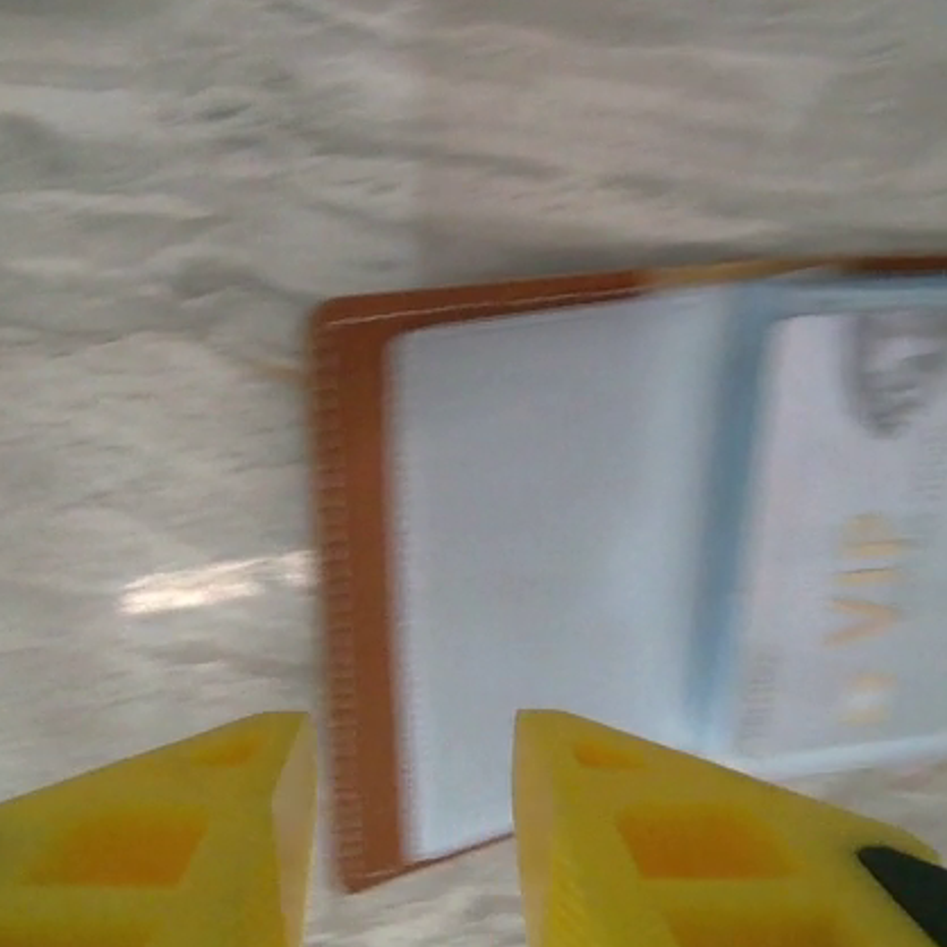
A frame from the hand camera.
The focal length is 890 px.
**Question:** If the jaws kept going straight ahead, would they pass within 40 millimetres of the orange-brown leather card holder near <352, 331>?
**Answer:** Yes.

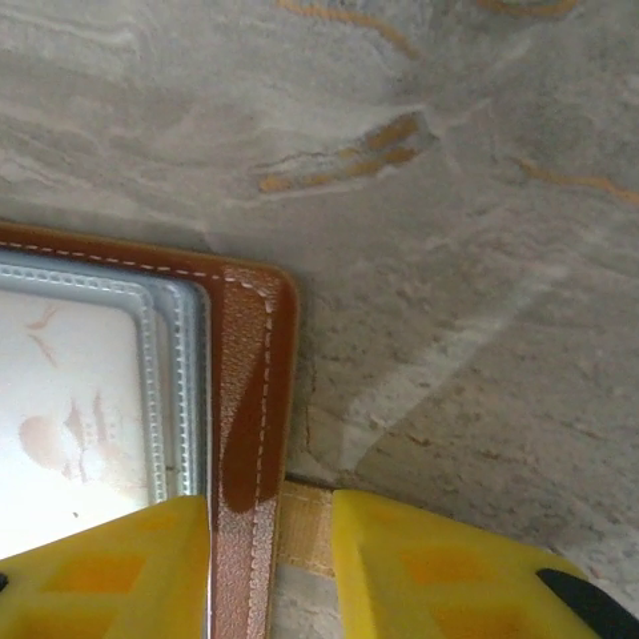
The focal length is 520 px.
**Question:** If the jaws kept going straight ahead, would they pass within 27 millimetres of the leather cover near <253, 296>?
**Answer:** No.

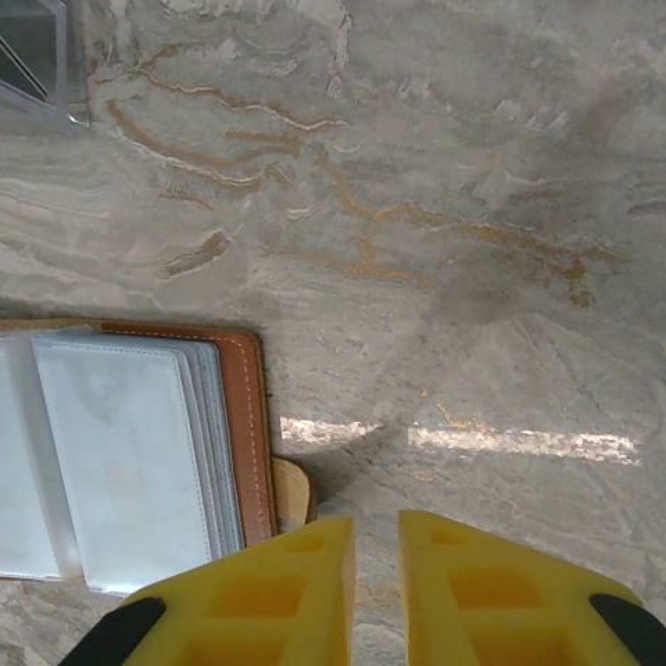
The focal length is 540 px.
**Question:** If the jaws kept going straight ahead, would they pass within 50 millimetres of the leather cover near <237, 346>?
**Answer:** Yes.

